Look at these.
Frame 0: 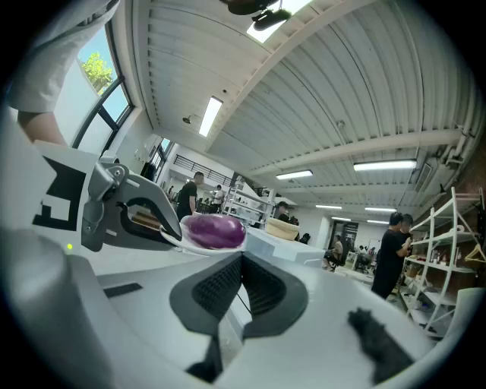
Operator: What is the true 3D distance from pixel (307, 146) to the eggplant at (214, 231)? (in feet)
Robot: about 8.5 ft
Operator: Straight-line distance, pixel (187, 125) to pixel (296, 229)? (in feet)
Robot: about 11.0 ft
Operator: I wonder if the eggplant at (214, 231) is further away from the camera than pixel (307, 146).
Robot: no
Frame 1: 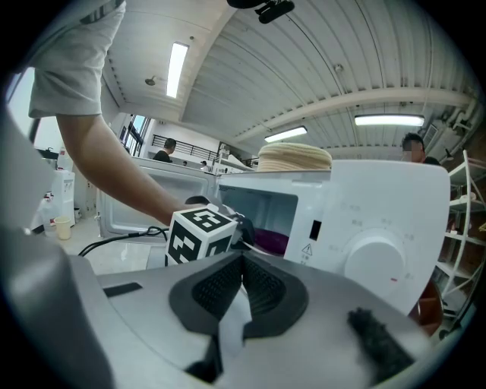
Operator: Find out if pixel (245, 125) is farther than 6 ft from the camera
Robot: yes
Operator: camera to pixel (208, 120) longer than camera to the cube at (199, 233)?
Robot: yes
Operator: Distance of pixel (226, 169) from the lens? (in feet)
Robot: about 10.6 ft
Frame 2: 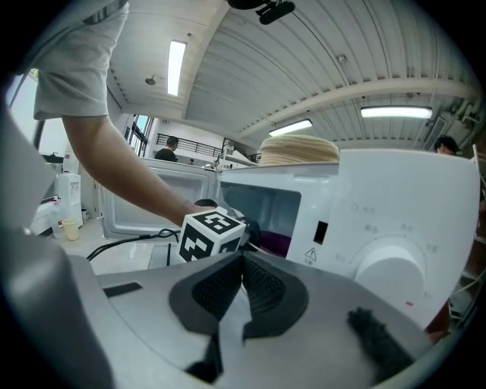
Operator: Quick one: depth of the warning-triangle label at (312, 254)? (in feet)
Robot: about 0.3 ft
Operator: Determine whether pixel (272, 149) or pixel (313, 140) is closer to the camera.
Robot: pixel (313, 140)
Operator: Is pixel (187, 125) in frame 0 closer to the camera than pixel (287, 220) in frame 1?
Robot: no
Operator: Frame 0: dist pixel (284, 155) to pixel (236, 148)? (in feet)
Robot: about 4.1 ft
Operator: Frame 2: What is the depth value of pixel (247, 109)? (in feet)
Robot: about 7.1 ft
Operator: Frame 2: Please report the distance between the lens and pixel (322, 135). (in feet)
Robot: about 8.2 ft
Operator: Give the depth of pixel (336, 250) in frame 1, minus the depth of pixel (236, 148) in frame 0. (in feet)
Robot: -9.4 ft
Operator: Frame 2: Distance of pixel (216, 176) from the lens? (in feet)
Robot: about 1.1 ft
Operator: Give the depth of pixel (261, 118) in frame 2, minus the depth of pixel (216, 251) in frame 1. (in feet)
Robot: 7.6 ft
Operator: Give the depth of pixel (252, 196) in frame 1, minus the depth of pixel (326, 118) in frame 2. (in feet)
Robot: -4.5 ft
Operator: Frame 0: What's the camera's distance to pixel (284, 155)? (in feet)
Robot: about 8.9 ft
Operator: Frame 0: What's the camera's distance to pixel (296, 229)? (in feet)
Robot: about 1.9 ft
